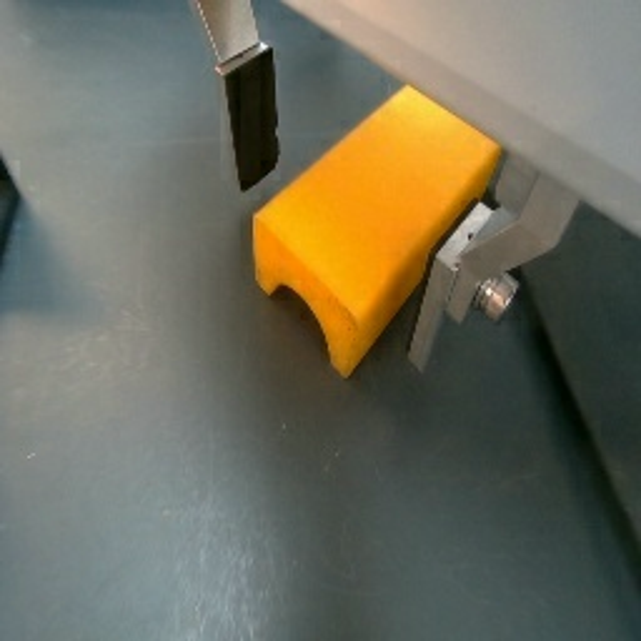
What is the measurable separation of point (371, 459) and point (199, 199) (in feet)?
0.371

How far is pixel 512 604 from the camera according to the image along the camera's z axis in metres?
0.113

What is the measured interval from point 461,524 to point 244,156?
13.1 centimetres

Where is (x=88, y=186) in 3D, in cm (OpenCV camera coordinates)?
(-10.1, -4.5, 17.4)

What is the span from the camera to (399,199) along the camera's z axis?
0.466 feet

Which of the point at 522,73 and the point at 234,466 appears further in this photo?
the point at 234,466

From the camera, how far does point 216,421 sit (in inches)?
5.14

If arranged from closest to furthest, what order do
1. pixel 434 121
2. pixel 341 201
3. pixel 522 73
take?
pixel 522 73 → pixel 341 201 → pixel 434 121

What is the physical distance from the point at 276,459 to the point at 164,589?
42 millimetres

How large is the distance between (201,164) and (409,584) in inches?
6.20

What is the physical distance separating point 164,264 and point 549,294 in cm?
15.2

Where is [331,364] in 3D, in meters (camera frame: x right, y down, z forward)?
(0.007, 0.012, 0.143)

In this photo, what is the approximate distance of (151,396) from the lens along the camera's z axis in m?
0.132

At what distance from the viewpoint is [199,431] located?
0.128 m

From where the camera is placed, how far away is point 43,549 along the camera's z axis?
0.110 meters

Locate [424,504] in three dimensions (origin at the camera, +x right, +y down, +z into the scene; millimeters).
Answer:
(35, 44, 123)

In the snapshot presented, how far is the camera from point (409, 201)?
14.2cm

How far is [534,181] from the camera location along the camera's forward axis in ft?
0.284

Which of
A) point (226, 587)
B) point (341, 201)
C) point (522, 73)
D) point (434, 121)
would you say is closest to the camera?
point (522, 73)

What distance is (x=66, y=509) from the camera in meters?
0.115

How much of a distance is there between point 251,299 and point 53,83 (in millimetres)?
152

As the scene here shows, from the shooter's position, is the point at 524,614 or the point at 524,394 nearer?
the point at 524,614

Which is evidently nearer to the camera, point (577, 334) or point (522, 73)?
point (522, 73)
